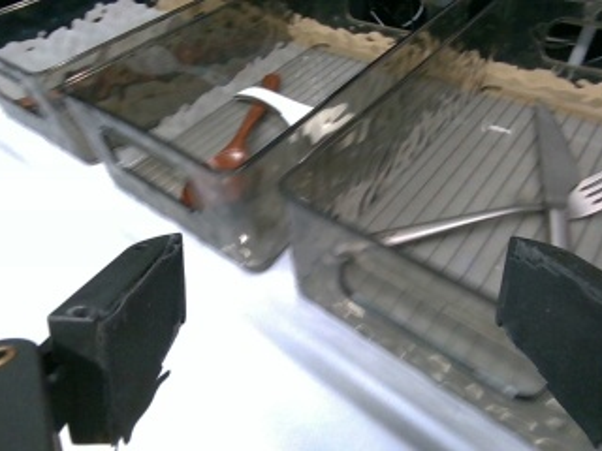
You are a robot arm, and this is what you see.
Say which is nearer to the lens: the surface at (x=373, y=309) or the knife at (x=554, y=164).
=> surface at (x=373, y=309)
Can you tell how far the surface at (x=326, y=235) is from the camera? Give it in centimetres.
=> 16.0
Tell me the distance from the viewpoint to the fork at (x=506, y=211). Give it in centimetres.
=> 24.1
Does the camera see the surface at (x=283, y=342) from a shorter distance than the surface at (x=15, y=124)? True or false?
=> true
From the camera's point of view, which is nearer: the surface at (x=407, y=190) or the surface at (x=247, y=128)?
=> surface at (x=407, y=190)
